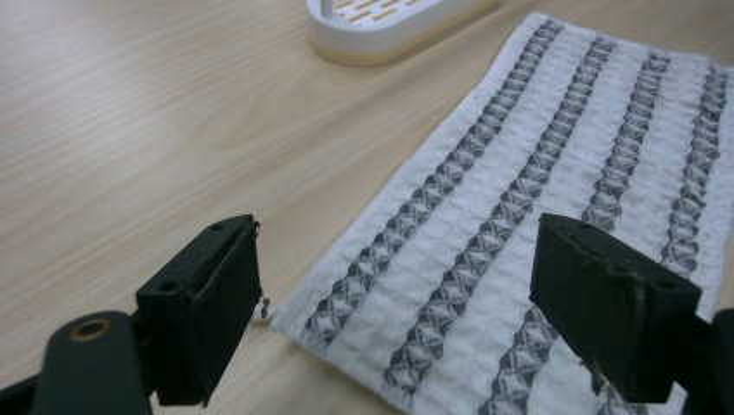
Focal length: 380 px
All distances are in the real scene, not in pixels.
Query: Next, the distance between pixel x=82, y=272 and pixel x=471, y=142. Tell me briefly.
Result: About 18.9 cm.
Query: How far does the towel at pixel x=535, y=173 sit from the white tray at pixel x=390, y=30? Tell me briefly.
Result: Roughly 11.9 cm in a straight line.
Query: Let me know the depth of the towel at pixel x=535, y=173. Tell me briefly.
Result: Roughly 18.8 cm.
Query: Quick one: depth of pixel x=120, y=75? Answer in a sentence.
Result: The camera is 22.5 cm from pixel x=120, y=75.
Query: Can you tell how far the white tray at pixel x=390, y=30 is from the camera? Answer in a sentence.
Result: The depth is 22.3 cm.
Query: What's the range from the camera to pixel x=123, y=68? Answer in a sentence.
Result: It's 22.9 cm away.
